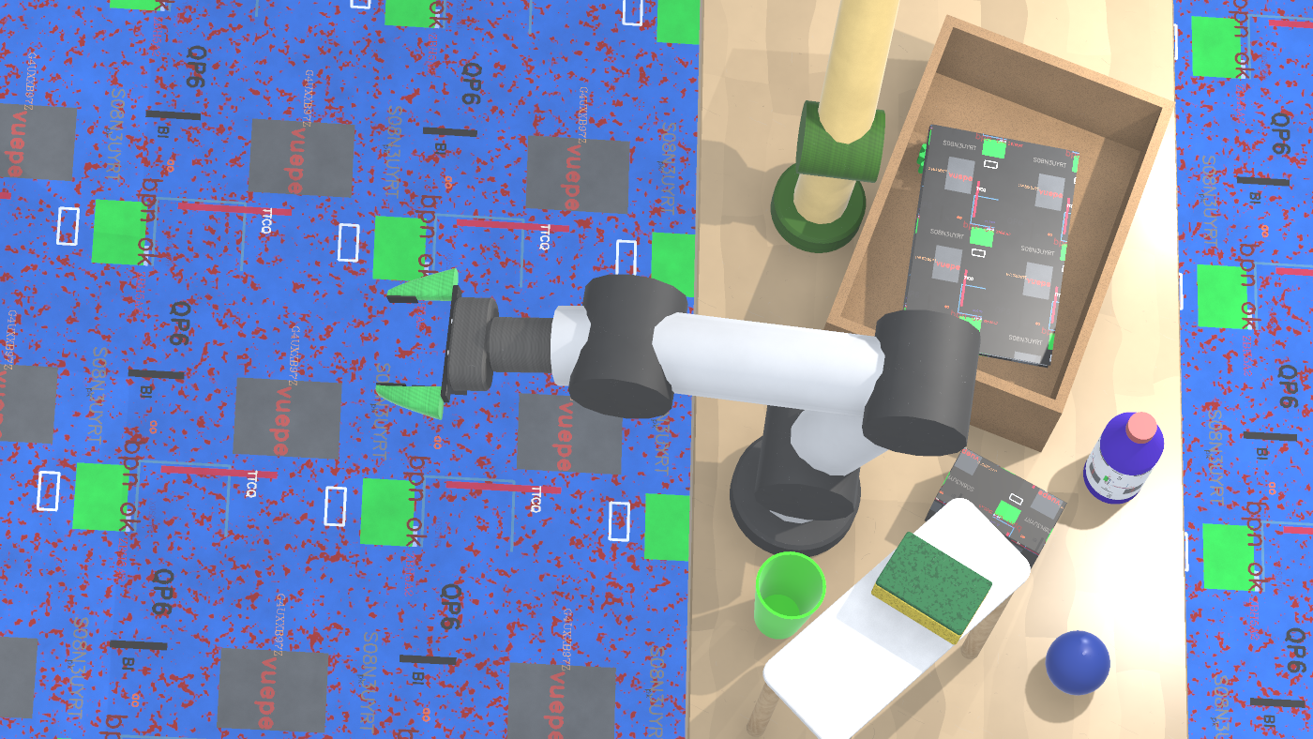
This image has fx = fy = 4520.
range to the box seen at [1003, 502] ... 466 centimeters.
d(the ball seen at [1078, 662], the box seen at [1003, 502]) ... 18 centimeters.
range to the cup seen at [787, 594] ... 467 centimeters.
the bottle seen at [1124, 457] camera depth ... 464 centimeters.
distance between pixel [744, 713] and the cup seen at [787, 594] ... 13 centimeters.
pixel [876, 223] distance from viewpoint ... 471 centimeters.
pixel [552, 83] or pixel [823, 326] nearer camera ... Pixel [823, 326].
